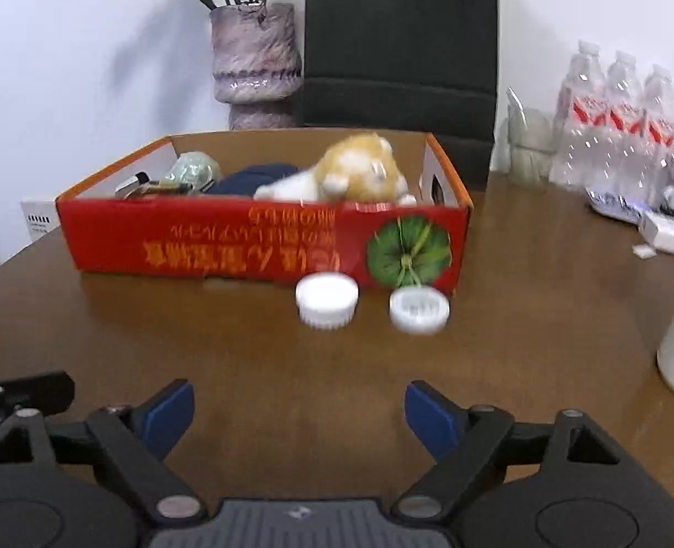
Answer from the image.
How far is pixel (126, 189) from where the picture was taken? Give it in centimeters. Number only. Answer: 37.9
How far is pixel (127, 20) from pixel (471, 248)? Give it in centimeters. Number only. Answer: 75.6
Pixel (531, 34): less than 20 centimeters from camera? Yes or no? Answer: no
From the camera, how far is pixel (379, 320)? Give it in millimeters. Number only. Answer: 267
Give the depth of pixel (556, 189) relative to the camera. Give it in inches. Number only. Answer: 20.6
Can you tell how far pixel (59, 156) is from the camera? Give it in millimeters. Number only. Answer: 839
